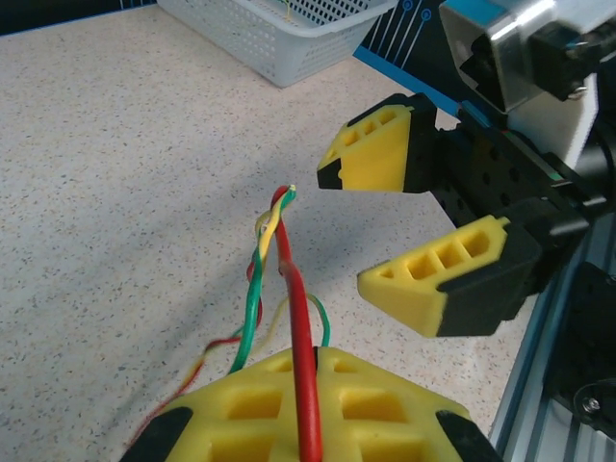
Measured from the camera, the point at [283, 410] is 6.5 cm away.
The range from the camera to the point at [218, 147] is 43.9 cm.
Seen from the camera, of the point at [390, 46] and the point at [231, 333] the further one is the point at [390, 46].
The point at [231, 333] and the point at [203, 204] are 14.1 cm apart.
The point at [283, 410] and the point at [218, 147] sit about 40.8 cm from each other.
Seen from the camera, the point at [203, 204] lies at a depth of 38.4 cm.
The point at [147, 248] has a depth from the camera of 33.9 cm.
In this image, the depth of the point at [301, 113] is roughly 51.7 cm.
